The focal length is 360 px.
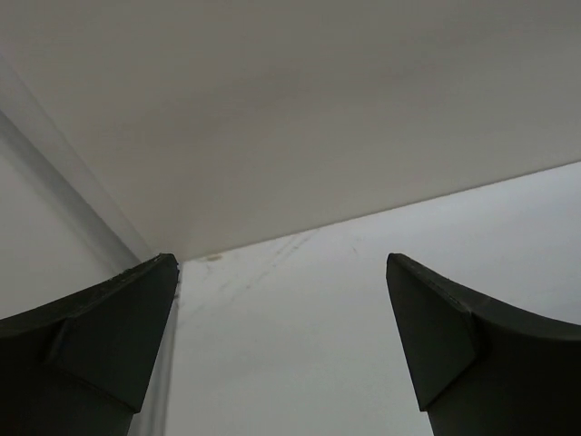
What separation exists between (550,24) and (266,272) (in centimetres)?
49.3

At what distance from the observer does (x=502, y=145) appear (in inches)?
21.05

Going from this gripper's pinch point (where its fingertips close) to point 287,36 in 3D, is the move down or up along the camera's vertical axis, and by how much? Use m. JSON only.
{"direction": "up", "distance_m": 0.222}

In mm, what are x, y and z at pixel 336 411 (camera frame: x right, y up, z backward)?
(51, -221, -415)

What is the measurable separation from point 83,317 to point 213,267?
531 millimetres

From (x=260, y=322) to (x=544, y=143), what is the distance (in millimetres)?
511

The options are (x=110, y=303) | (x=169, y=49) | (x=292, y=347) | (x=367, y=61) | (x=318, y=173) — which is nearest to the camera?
(x=110, y=303)

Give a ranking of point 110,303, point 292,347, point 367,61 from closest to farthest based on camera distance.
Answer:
point 110,303 → point 367,61 → point 292,347

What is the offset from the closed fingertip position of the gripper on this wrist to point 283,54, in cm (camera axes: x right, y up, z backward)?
(-0.5, 20.8, -25.5)

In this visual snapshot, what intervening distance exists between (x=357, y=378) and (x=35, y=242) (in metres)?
0.45

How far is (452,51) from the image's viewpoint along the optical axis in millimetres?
424

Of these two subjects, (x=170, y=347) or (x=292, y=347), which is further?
(x=170, y=347)

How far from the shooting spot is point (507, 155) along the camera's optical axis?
54.9 cm

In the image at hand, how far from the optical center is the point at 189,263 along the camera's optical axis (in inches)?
24.76

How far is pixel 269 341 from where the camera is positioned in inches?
19.45

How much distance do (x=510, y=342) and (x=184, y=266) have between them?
61.0 cm

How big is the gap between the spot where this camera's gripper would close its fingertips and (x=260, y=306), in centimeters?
40.4

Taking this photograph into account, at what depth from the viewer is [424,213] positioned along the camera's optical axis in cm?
56.9

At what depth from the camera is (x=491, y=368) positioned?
72 mm

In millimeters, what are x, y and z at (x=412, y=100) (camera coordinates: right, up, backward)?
(157, 161, -464)

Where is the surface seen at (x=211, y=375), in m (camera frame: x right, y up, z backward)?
(-0.111, -0.208, -0.483)

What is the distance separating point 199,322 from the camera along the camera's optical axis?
0.54m

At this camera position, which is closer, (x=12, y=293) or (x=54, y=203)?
(x=12, y=293)

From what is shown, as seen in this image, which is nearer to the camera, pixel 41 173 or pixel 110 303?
pixel 110 303

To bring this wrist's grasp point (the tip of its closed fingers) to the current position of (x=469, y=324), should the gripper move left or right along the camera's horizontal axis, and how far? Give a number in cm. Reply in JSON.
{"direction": "right", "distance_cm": 4.6}

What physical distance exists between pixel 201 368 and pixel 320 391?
17.3 centimetres

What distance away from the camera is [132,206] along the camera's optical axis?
21.09 inches
